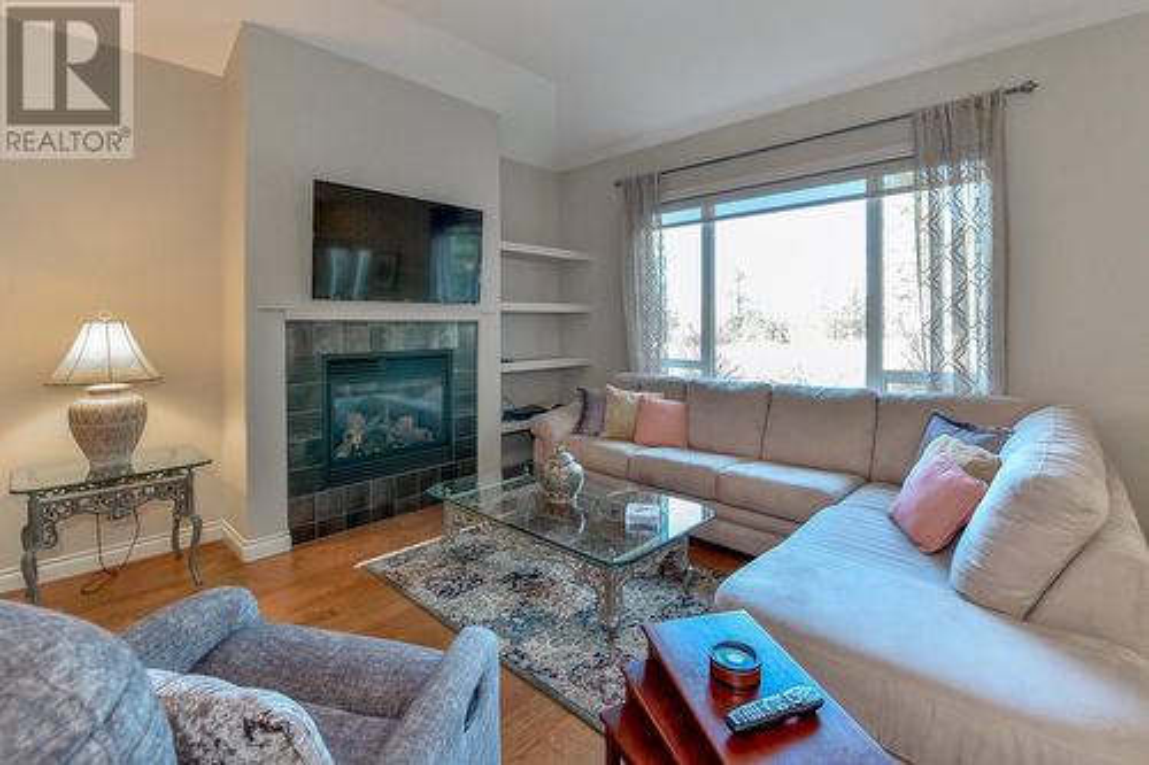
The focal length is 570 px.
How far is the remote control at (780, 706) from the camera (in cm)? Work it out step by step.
Edges: (726, 723), (823, 693)
Physical span across the view ~ 18.0 cm
Span in pixels = sqrt((823 - 726)**2 + (723 - 693)**2) = 102 px
Depth = focal length * physical span / span in pixels = 570 * 18.0 / 102 = 100.6 cm
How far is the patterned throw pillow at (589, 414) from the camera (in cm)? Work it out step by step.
Edges: (592, 388), (589, 435)
Physical span across the view ~ 32.8 cm
Span in pixels = sqrt((592 - 589)**2 + (435 - 388)**2) = 47 px
Depth = focal length * physical span / span in pixels = 570 * 32.8 / 47 = 397.8 cm
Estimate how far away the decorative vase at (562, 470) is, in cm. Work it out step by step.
Edges: (562, 444), (562, 504)
Physical span across the view ~ 28.6 cm
Span in pixels = 504 - 444 = 60 px
Depth = focal length * physical span / span in pixels = 570 * 28.6 / 60 = 271.7 cm
